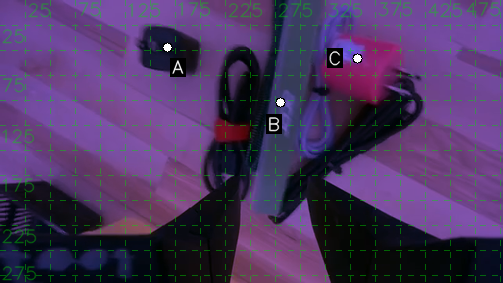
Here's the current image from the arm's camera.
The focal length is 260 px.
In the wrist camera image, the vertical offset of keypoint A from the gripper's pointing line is 5.9 centimetres up.
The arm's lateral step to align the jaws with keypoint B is 0.3 centimetres to the right.
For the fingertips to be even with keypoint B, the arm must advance 3.3 centimetres.
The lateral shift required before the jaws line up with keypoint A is 7.4 centimetres to the left.
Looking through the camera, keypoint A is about 18.8 centimetres away.
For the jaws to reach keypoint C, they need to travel 5.5 centimetres to the right, 5.2 centimetres up and 7.0 centimetres forward.
